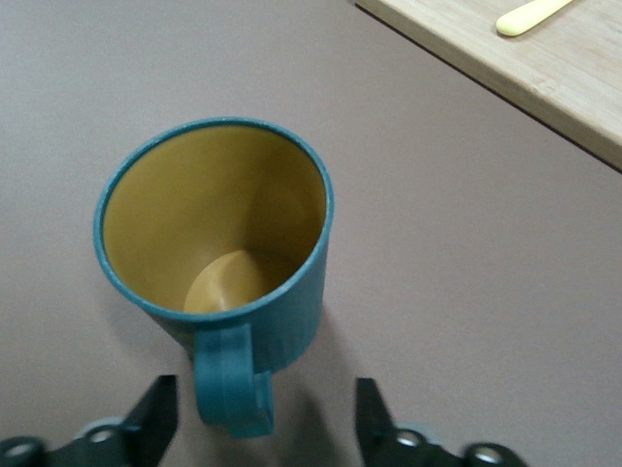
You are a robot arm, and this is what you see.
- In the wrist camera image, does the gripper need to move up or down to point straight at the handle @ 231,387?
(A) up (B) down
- A
